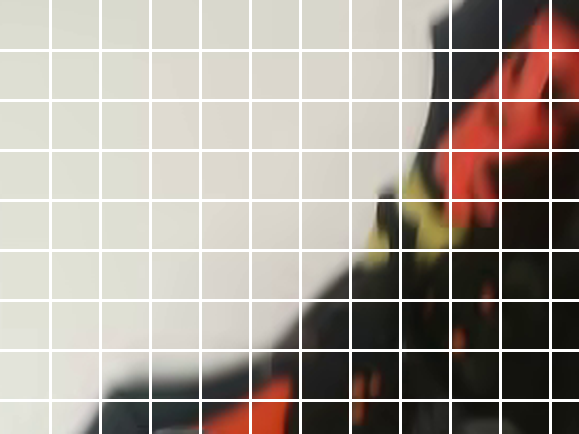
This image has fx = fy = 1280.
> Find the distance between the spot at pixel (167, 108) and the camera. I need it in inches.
14.9
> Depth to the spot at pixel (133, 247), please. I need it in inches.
14.3
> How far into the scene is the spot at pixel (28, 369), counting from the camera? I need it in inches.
13.8
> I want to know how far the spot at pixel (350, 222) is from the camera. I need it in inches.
14.7
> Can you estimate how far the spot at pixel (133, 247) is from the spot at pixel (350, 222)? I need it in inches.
2.5
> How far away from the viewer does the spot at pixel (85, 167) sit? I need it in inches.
14.6
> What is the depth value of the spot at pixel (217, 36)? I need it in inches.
15.3
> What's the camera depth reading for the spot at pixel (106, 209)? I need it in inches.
14.4
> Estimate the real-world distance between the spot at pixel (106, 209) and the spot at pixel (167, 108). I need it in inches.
1.4
